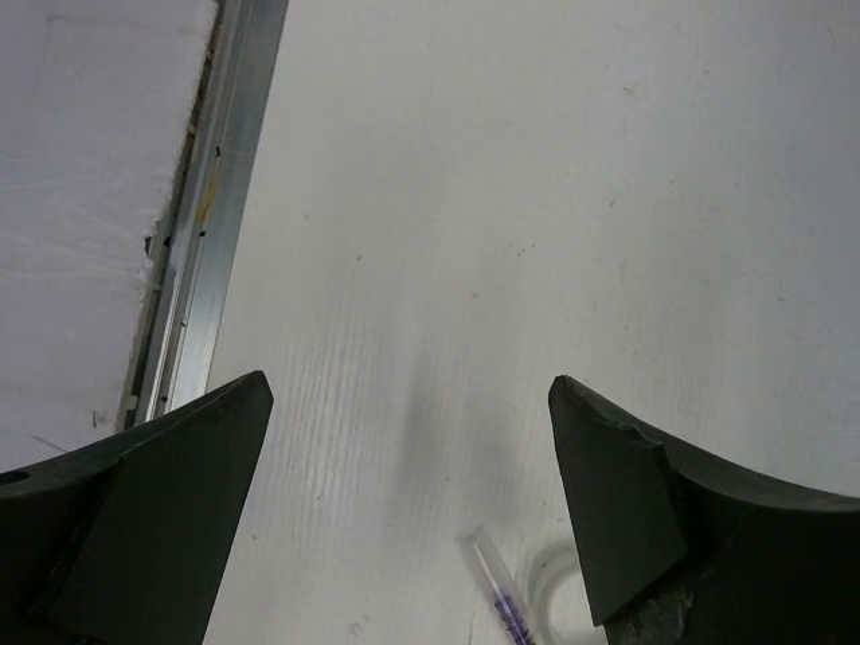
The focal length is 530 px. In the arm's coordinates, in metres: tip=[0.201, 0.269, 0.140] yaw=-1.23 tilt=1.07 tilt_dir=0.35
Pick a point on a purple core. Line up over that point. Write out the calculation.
Purple core: pixel (512, 620)
Spot straight below the gripper: (423, 405)
Offset right in the picture: about 0.044 m
Offset up in the picture: about -0.103 m
Picture right, in the arm's axes = (cos(yaw), sin(yaw)) = (cos(-1.23), sin(-1.23)) = (0.334, -0.942)
Picture up, in the arm's axes = (-sin(yaw), cos(yaw)) = (0.942, 0.334)
Move = offset right * picture right + offset up * picture up = 0.044 * (0.334, -0.942) + (-0.103) * (0.942, 0.334) = (-0.082, -0.076) m
New position = tip + move = (0.201, 0.269) + (-0.082, -0.076) = (0.119, 0.193) m
Length of the move = sqrt((-0.082)^2 + (-0.076)^2) = 0.112 m
Lined up before moving (within 0.02 m)? 0.112 >= 0.02, so no
